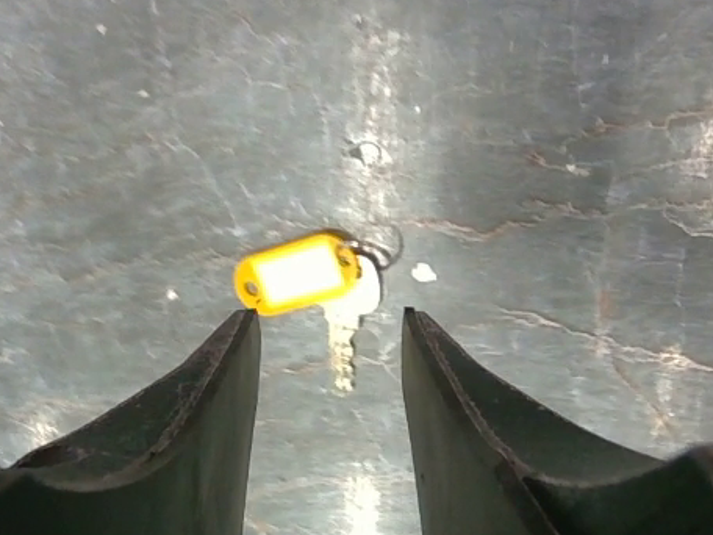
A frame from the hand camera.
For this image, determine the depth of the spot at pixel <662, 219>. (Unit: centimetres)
18.3
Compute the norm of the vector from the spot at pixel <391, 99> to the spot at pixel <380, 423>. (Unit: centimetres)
11.1
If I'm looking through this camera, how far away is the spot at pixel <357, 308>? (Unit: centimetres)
22.4
